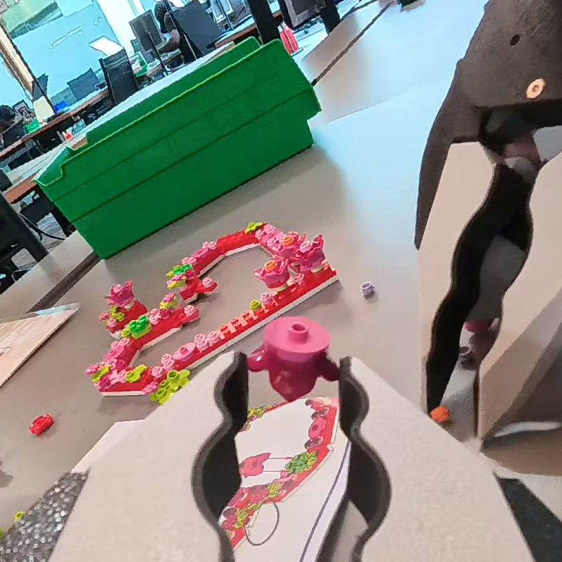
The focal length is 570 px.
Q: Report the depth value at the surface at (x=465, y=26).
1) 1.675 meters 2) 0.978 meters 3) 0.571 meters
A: 2
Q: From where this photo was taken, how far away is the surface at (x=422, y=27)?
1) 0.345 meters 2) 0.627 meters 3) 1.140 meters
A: 3
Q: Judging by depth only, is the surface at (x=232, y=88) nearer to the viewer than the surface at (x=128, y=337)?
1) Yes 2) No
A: 2
